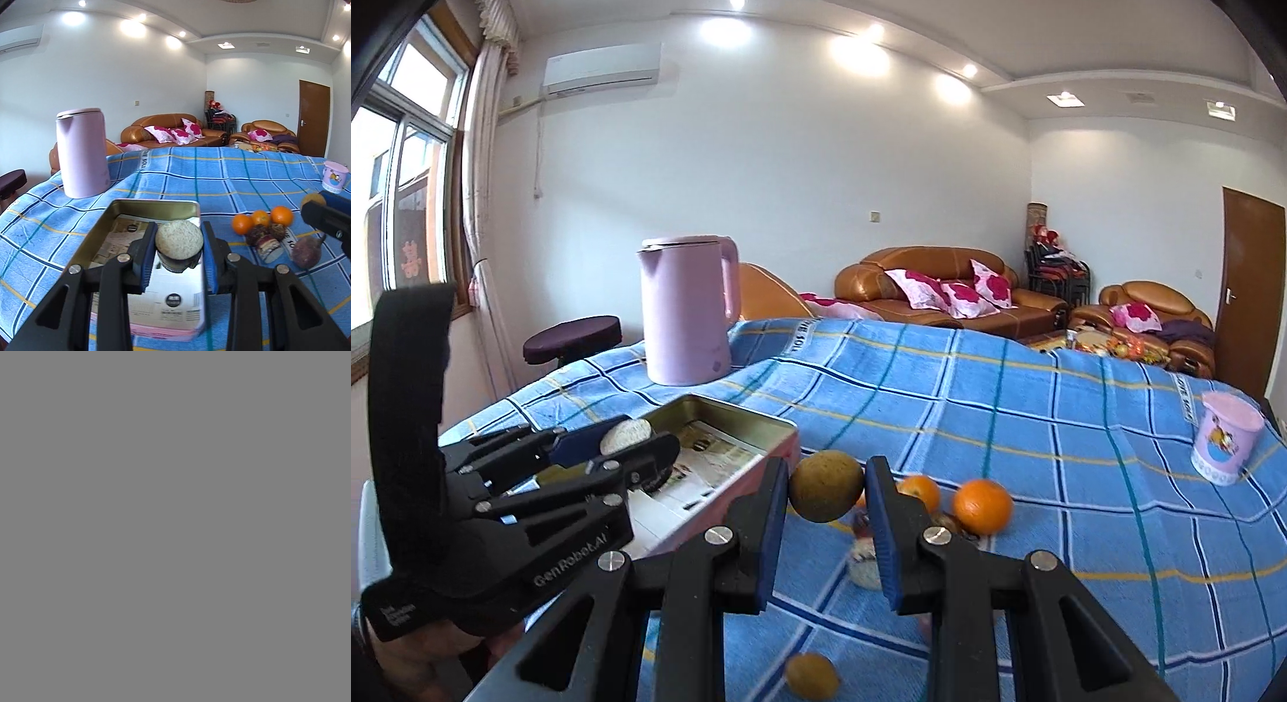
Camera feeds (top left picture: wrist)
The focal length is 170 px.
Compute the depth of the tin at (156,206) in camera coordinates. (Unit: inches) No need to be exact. Approx. 11 inches
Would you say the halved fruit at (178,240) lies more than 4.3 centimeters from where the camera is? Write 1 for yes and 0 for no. 1
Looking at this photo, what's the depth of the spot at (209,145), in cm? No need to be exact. Approx. 286 centimeters
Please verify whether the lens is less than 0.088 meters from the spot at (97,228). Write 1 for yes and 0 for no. 0
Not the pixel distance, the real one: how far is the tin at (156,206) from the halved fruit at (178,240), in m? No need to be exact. Approx. 0.18 meters
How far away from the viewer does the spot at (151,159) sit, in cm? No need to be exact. Approx. 49 centimeters
